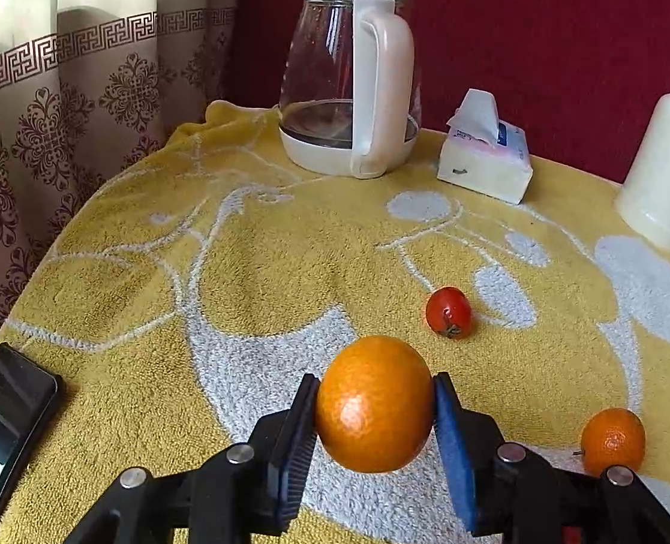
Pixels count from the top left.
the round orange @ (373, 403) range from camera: 0.097 m
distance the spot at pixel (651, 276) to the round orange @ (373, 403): 0.339 m
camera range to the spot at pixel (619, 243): 0.302 m
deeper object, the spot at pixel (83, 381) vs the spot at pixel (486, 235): the spot at pixel (486, 235)
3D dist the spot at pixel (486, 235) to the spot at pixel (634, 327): 0.147 m
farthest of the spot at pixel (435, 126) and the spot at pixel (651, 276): the spot at pixel (435, 126)
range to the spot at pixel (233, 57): 0.880 m
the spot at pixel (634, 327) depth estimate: 0.216 m
